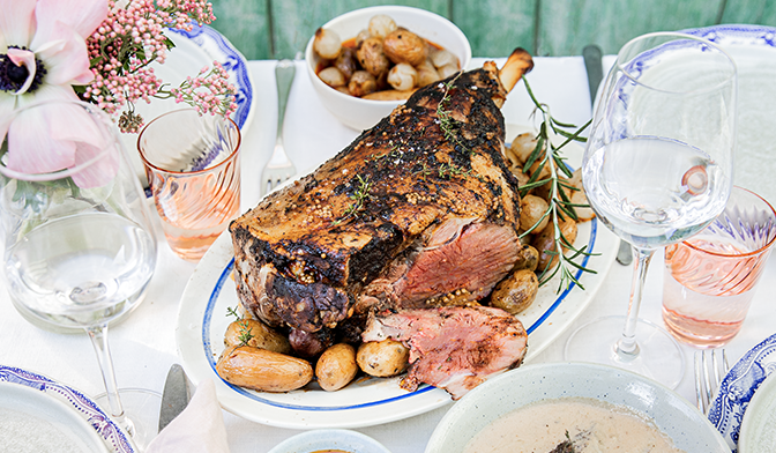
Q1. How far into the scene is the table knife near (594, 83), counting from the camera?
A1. Roughly 0.934 m.

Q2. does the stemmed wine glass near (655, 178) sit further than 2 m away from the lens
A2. Nope.

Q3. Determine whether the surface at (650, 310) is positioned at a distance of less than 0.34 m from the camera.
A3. Nope.

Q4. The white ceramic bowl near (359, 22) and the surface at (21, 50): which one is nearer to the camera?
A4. The surface at (21, 50).

